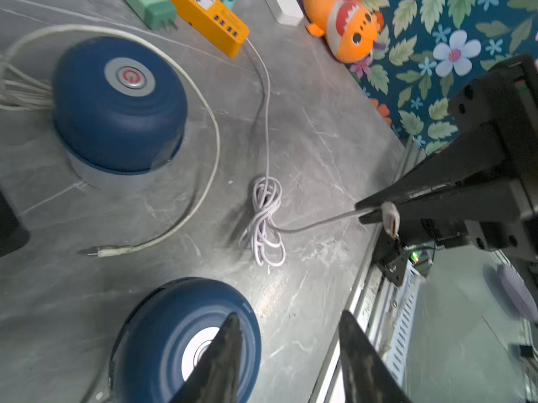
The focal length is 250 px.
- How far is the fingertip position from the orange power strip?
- That's about 0.403 m.
